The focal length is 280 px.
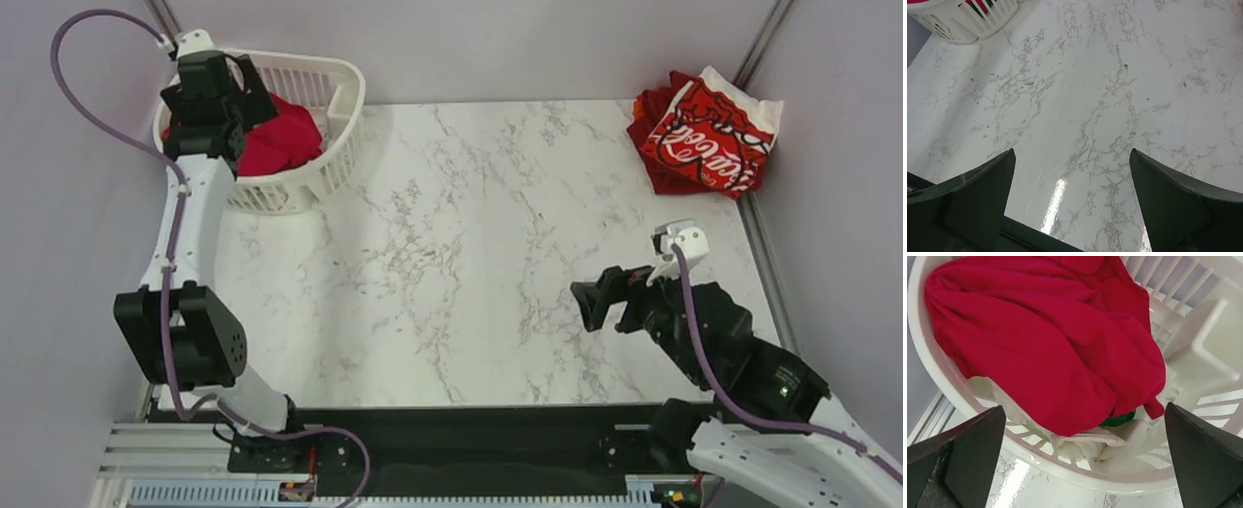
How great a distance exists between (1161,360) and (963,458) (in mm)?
287

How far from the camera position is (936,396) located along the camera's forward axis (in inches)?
16.83

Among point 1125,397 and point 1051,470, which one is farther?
point 1125,397

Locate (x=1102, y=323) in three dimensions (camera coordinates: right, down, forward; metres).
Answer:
(0.032, -0.067, 0.321)

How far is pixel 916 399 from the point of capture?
1.347 ft

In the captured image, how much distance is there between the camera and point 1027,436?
0.31 meters

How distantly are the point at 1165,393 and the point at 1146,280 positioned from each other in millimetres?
181

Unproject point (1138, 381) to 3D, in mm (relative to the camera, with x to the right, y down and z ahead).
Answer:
(74, -1, 328)

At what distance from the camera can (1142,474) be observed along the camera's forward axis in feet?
0.90

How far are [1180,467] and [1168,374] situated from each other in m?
0.31

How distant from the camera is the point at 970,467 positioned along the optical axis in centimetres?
10.8

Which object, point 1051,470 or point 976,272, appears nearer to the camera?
point 1051,470

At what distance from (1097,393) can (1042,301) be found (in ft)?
0.39

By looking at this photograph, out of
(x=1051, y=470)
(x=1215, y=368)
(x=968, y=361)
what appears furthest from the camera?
(x=1215, y=368)

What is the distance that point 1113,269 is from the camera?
16.97 inches

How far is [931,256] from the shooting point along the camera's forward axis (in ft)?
0.97

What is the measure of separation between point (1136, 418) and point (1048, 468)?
0.492 ft

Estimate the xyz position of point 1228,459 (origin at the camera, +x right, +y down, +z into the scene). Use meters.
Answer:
(0.046, 0.023, 0.082)

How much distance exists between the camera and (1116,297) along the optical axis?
16.90 inches

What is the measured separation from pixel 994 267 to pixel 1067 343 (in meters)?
0.13

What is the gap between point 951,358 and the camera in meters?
0.30

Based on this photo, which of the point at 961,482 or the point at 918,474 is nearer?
the point at 918,474

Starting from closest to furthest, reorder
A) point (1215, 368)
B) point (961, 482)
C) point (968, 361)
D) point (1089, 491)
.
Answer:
point (961, 482), point (968, 361), point (1215, 368), point (1089, 491)
